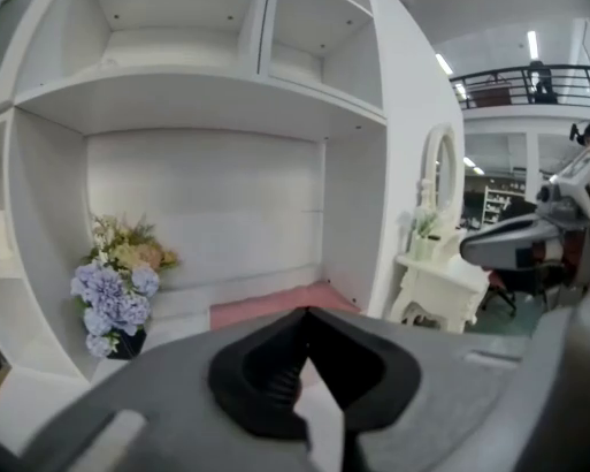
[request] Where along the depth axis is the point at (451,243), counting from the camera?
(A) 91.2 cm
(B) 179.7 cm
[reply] A
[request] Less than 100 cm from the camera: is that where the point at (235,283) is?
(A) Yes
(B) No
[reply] A
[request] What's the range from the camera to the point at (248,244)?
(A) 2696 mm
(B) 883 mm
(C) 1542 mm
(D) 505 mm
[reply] D
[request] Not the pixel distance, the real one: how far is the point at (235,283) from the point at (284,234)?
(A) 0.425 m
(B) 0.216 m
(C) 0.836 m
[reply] B
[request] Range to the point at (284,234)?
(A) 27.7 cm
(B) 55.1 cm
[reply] B
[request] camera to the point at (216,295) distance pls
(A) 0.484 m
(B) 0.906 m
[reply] A
